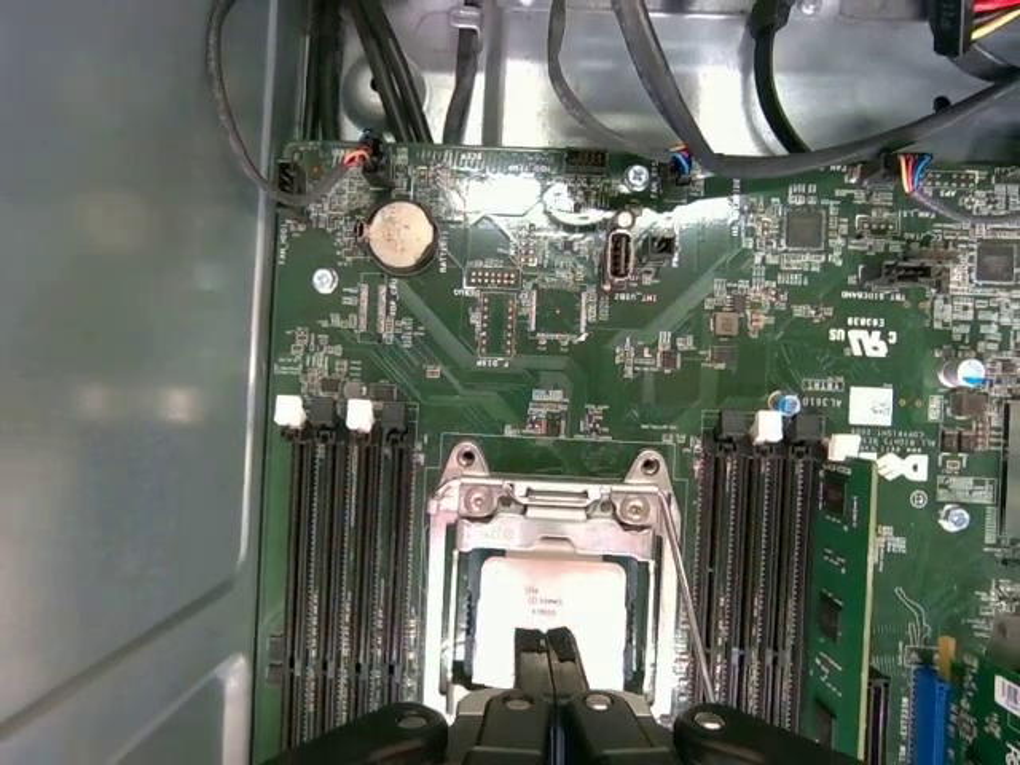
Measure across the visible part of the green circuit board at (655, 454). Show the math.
Physical size ~ 22.5 cm
Endpoints: (267, 453), (1003, 455)
Apparent size = sqrt((1003 - 267)**2 + (455 - 453)**2) = 736 px
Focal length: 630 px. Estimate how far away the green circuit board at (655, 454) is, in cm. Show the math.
Depth = focal length * physical size / apparent size = 630 * 22.5 / 736 = 19.3 cm
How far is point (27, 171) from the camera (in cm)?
10.2
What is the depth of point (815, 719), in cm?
17.9
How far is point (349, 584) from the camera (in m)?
0.19
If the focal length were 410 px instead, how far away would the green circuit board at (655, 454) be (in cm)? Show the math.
Depth = focal length * physical size / apparent size = 410 * 22.5 / 736 = 12.5 cm
